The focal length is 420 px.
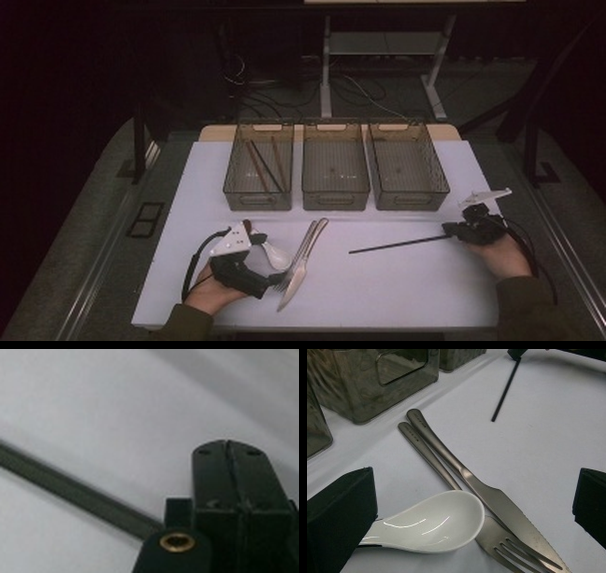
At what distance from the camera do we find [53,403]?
0.121m

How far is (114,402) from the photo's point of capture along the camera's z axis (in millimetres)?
119

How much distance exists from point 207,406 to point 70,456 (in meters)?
0.040

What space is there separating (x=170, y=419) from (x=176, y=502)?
0.035 meters

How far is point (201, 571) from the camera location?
6.2cm

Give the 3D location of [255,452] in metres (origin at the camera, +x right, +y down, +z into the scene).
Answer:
(0.027, -0.002, 0.106)

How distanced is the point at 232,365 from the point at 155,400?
2.5 centimetres

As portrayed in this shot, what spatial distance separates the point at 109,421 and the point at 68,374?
0.019 metres

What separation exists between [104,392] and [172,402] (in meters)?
0.019

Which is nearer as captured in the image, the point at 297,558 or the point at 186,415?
the point at 297,558

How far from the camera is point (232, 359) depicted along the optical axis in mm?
119

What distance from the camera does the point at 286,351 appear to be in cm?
11.8

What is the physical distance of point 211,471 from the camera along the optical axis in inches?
3.30

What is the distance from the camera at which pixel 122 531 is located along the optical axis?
10.8cm

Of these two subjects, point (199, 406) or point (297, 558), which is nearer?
point (297, 558)

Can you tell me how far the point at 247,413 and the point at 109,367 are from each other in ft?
0.138

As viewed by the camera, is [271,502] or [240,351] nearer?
[271,502]

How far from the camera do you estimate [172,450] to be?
113 mm

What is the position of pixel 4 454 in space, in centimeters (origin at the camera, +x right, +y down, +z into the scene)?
(-3.9, -0.2, 11.8)

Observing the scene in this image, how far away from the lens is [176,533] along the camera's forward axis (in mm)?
71

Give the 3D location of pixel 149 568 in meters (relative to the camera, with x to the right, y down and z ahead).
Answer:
(0.000, 0.016, 0.064)
